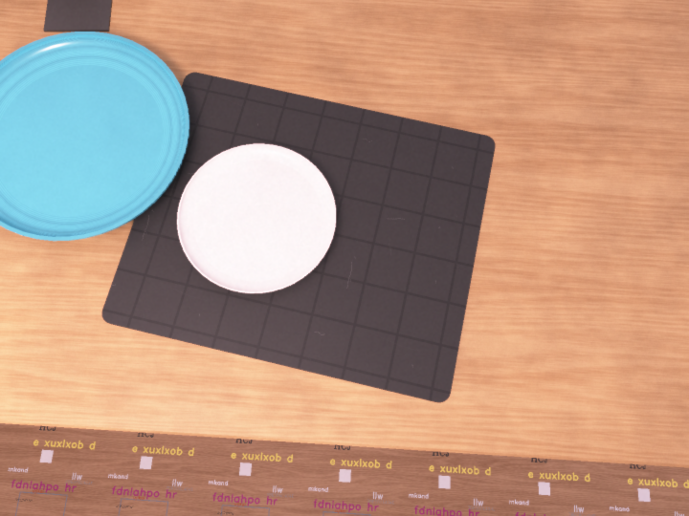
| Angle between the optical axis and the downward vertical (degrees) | 16 deg |
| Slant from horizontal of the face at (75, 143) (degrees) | 0 deg |
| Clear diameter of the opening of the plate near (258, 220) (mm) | 132mm |
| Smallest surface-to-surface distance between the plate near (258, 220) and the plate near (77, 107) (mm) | 12mm |
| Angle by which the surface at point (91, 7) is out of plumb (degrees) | 90 deg |
